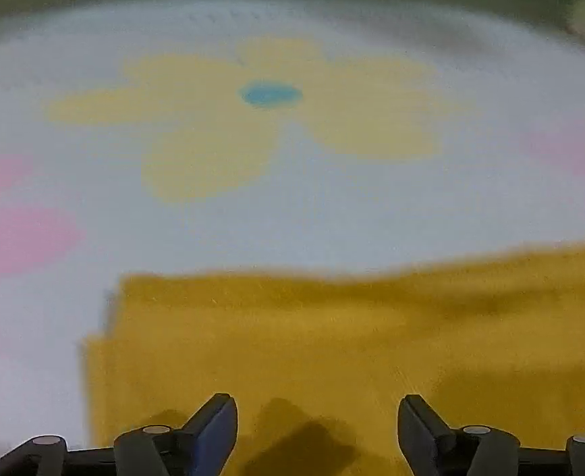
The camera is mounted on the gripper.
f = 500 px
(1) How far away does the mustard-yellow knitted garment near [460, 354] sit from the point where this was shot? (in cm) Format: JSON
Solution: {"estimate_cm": 19.7}
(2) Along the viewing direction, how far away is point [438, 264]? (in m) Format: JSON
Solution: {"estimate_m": 0.246}
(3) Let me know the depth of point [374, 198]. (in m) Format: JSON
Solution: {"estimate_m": 0.283}
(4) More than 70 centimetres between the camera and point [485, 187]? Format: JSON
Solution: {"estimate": false}
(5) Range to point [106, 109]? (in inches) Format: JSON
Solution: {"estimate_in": 13.7}
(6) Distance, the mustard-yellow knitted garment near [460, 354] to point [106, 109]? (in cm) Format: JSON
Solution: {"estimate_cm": 29.4}
